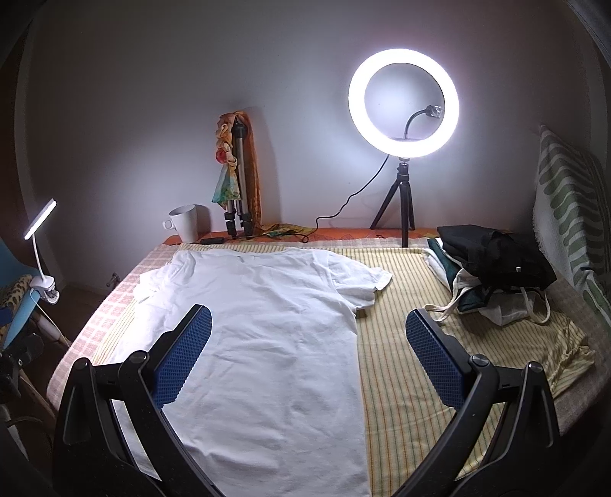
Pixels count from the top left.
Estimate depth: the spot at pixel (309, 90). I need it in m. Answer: The camera is 0.486 m from the spot at pixel (309, 90).
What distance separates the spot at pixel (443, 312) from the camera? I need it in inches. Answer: Depth: 13.2 in.
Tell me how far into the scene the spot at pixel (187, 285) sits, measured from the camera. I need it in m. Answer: Roughly 0.434 m from the viewpoint.
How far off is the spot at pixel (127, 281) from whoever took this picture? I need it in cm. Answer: The depth is 46.5 cm.
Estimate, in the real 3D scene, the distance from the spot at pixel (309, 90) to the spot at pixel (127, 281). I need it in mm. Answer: ~661 mm
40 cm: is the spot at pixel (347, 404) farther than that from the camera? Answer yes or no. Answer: no
